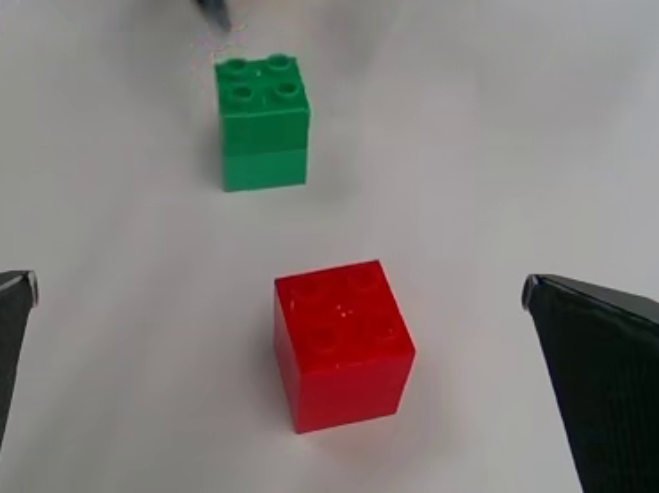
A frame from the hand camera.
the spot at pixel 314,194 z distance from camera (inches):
10.3
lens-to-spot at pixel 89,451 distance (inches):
7.7
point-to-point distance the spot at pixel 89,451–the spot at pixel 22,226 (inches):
3.6
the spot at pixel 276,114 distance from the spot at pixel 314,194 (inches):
1.7
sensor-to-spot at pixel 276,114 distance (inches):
9.0
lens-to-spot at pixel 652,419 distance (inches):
3.1
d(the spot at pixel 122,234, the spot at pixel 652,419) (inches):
7.8
